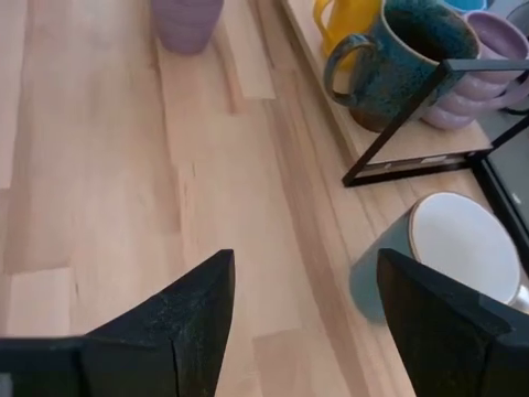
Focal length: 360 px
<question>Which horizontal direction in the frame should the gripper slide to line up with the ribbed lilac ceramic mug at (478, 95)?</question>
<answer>Right.</answer>
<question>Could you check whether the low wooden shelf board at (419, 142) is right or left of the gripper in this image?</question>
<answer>Right.</answer>
